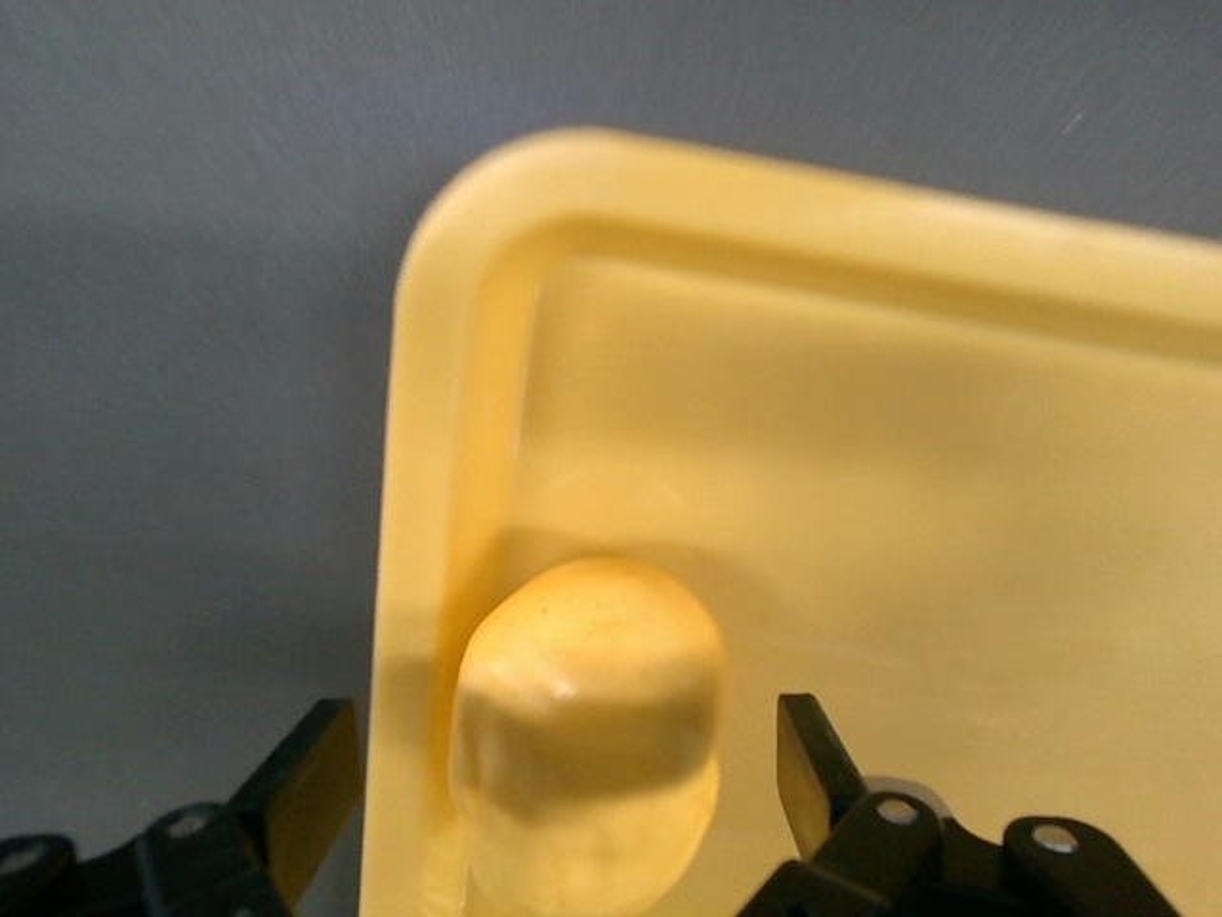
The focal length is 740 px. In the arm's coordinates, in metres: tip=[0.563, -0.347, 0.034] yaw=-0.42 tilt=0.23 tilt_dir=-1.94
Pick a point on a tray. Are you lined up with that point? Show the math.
Tray: pixel (905, 421)
Spot straight below the gripper: (570, 746)
Error right in the image ≈ 0.081 m
Error up in the image ≈ 0.064 m
Image right, in the arm's axes = (cos(yaw), sin(yaw)) = (cos(-0.42), sin(-0.42)) = (0.913, -0.408)
Image up, in the arm's axes = (-sin(yaw), cos(yaw)) = (0.408, 0.913)
Move = error right × image right + error up × image up = 0.081 × (0.913, -0.408) + 0.064 × (0.408, 0.913) = (0.100, 0.025) m
Goal = tip + move = (0.563, -0.347) + (0.100, 0.025) = (0.663, -0.322) m
Distance to move = √(0.100² + 0.025²) = 0.103 m
Lined up (within 0.02 m)? 0.103 ≥ 0.02, so no
